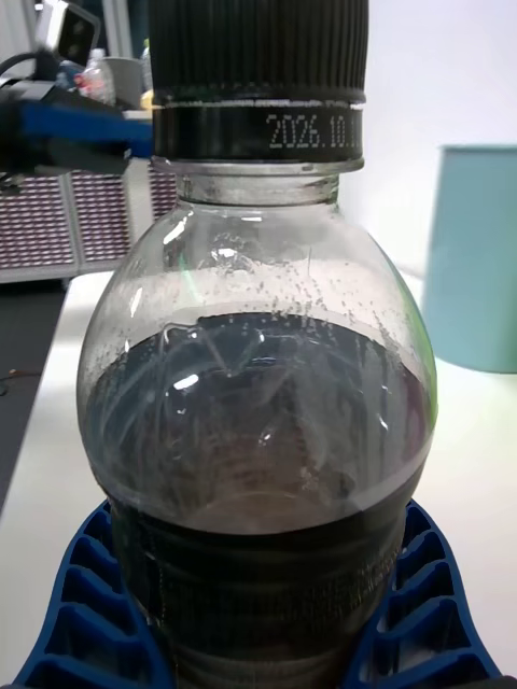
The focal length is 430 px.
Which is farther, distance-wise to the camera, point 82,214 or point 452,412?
point 82,214

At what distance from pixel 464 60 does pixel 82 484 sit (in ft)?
2.296

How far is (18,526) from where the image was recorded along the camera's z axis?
277mm

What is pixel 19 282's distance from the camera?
3463 millimetres

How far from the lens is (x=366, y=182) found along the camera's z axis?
2.779 feet

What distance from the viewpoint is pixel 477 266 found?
0.405 m

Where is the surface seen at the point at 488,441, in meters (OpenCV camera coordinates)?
(0.194, 0.078, 0.347)

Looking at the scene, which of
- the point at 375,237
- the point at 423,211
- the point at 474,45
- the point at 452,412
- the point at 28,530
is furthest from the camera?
the point at 375,237

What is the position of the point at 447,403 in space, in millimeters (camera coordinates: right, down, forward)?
(184, 53, 401)

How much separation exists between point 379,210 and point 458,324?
17.69 inches

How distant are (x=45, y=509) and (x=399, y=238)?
27.82 inches

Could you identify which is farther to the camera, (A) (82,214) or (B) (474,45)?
(A) (82,214)

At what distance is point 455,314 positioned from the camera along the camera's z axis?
439 millimetres

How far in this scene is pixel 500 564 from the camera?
247mm

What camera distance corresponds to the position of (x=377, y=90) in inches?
30.12

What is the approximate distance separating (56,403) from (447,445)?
1.182ft

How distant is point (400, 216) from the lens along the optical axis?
76.2 centimetres

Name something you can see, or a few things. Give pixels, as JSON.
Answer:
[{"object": "bottle", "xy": [260, 409]}]
